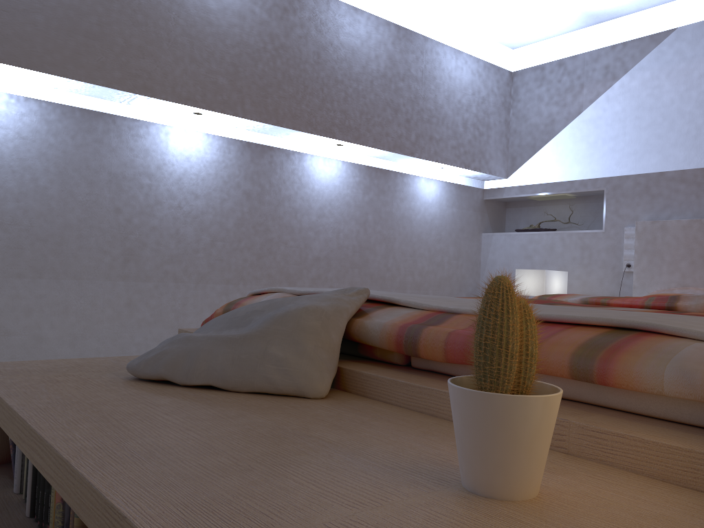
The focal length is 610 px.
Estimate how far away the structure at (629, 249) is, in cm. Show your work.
Edge pixels: (629, 227), (628, 271)
Actual size ≈ 28.8 cm
Size in the image = √((629 − 628)² + (271 − 227)²) = 44 px
Distance = focal length × actual size ÷ size in the image = 610 × 28.8 ÷ 44 = 399.3 cm
